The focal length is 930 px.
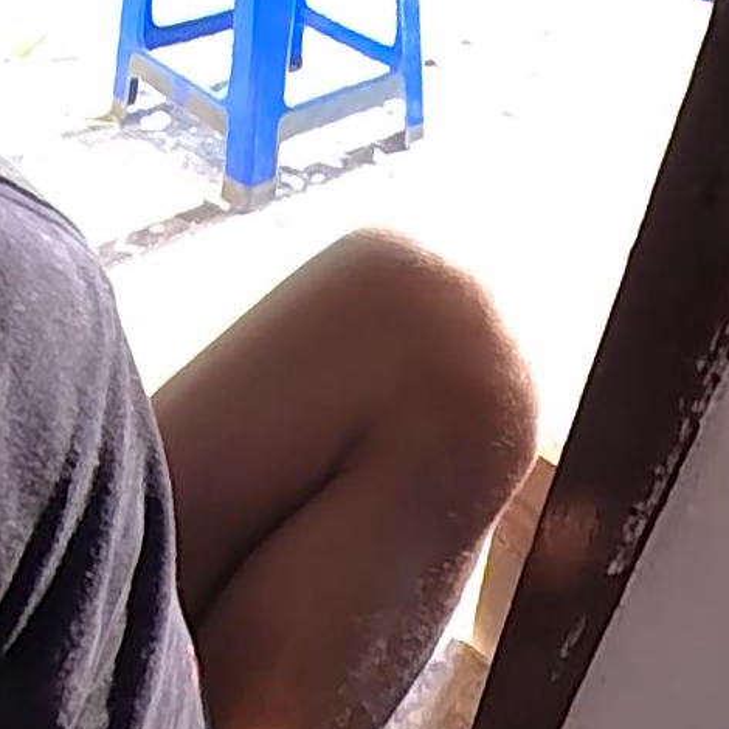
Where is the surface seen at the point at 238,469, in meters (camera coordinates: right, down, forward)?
(-0.052, 0.043, 0.385)

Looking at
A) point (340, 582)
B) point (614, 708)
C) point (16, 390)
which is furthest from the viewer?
point (340, 582)

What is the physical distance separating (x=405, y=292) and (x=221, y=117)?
0.888 meters

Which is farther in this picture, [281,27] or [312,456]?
[281,27]

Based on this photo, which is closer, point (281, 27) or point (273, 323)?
point (273, 323)

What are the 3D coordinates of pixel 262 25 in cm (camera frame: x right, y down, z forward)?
(-13.0, -43.6, 116.4)

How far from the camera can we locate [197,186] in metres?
1.243

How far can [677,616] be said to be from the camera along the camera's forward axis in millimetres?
245

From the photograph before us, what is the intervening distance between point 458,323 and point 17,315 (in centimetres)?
20.8

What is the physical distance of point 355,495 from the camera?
0.373 m

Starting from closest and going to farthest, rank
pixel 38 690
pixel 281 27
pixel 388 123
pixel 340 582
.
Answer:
pixel 38 690 < pixel 340 582 < pixel 281 27 < pixel 388 123

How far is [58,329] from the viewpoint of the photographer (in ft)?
0.613

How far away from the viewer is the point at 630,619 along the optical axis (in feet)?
0.846

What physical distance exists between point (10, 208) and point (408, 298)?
0.202 meters

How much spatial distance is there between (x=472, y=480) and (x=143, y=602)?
0.527ft

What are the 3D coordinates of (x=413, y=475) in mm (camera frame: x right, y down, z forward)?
(19, 43, 371)

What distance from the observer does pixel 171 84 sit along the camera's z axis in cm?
123.0

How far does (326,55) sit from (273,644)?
50.48 inches

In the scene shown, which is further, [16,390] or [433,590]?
[433,590]

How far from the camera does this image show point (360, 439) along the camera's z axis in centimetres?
37.5

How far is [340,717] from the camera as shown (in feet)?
1.207

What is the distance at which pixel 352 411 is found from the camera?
375mm

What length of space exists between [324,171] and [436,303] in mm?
967
